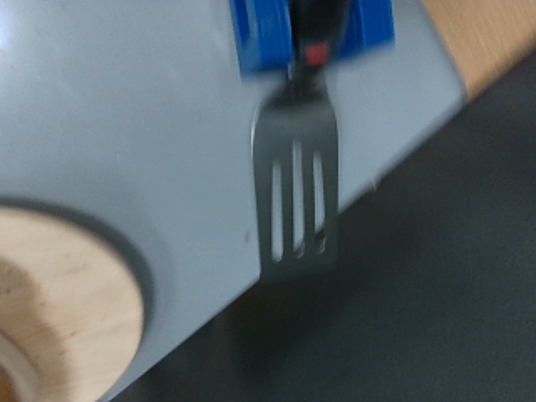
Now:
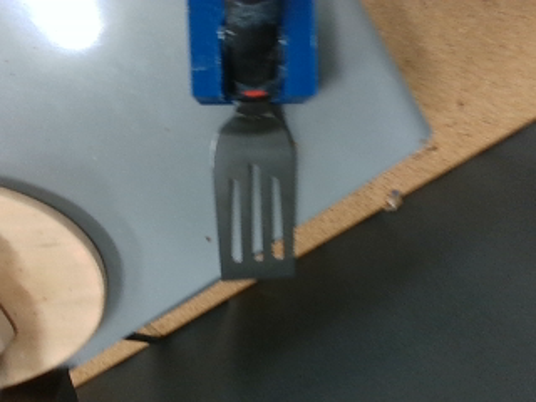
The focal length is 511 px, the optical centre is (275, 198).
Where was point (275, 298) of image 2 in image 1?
[268, 298]
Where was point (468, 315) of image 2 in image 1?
[487, 282]
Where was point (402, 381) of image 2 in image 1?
[438, 358]
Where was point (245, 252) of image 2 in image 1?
[286, 248]
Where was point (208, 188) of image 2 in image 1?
[246, 180]
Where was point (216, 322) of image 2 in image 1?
[206, 333]
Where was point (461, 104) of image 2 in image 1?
hidden
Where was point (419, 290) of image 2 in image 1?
[426, 265]
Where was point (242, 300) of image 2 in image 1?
[229, 306]
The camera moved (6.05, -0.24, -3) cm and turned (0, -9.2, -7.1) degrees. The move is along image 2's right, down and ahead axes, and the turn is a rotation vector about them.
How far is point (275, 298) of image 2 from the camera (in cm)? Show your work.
Match in image 1: (268, 298)
Lens distortion: small
Without the rotation = (268, 298) rotated by (0, 9.2, 7.1) degrees = (338, 302)
Parallax in x = 338 − 275 = 63 px
Pixels from centre = 338 − 275 = 63 px
Depth = (focal length × move right − pixels from centre × move ahead) ÷ parallax = (511 × 6.05 − 63 × (-3)) ÷ 63 = (3091.55 − (-189)) ÷ 63 = 3280.55 ÷ 63 = 52.1 cm
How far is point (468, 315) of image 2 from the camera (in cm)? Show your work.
Match in image 1: (487, 282)
Lens distortion: small
Without the rotation = (487, 282) rotated by (0, 9.2, 7.1) degrees = (577, 322)
Parallax in x = 577 − 468 = 109 px
Pixels from centre = 577 − 275 = 302 px
Depth = (focal length × move right − pixels from centre × move ahead) ÷ parallax = (511 × 6.05 − 302 × (-3)) ÷ 109 = (3091.55 − (-906)) ÷ 109 = 3997.55 ÷ 109 = 36.7 cm
